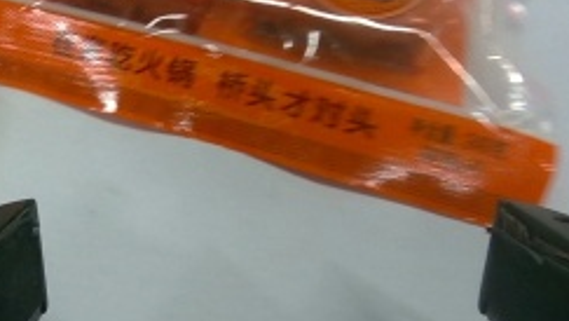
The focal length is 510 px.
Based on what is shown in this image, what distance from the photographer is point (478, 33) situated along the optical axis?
0.167 metres

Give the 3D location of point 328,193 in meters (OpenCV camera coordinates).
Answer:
(0.012, 0.009, 0.143)

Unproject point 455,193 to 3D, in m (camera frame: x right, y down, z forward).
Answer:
(0.044, 0.009, 0.140)

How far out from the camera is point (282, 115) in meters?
0.143

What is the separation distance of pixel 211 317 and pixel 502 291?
0.216ft

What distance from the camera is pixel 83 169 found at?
13.8 cm

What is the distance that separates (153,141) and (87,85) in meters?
0.026

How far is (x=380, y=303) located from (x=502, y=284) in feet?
0.148

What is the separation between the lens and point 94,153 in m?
0.141

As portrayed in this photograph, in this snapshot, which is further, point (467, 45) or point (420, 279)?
point (467, 45)

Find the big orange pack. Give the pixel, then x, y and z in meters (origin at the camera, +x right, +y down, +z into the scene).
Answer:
[275,43], at (-0.003, -0.033, 0.150)

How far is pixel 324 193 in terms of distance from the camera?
142mm

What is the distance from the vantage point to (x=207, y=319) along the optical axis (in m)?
0.122

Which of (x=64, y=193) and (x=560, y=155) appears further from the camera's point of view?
(x=560, y=155)

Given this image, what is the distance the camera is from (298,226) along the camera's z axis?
5.39 inches

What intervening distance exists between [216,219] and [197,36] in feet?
0.178

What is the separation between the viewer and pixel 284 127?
14.3 centimetres
